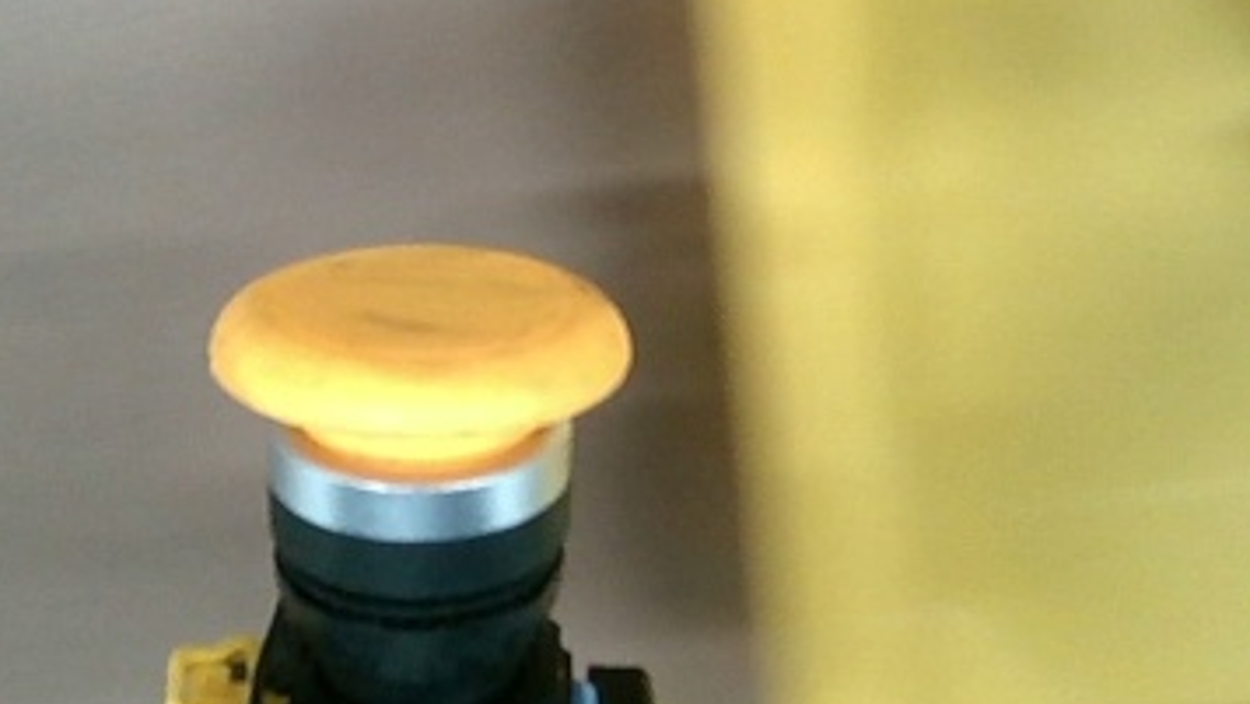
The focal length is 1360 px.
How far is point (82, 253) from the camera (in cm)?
22.0
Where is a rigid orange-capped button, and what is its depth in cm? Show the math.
Position in the image: (425, 362)
Edge pixels: (211, 362), (628, 362)
Apparent size = 628 - 211 = 417 px
True size ≈ 3.8 cm
Distance from the camera = focal length * true size / apparent size = 1360 * 3.8 / 417 = 12.4 cm
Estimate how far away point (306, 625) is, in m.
0.128
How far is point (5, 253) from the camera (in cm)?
22.0
